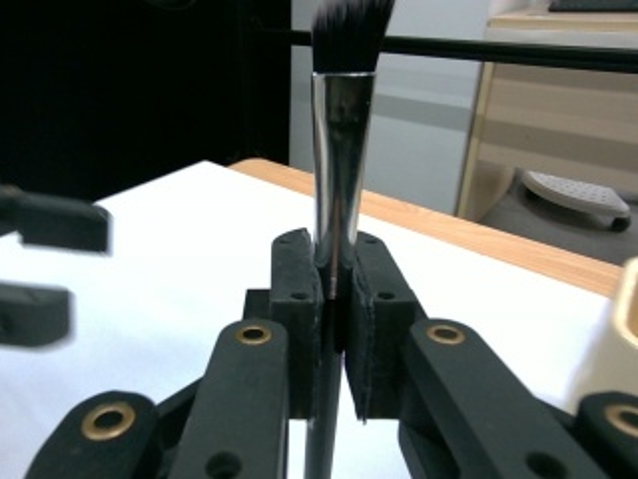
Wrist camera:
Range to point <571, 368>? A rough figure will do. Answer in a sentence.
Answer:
The camera is 30 cm from point <571, 368>.
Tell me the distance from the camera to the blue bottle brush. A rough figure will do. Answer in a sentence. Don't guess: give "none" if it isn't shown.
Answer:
none
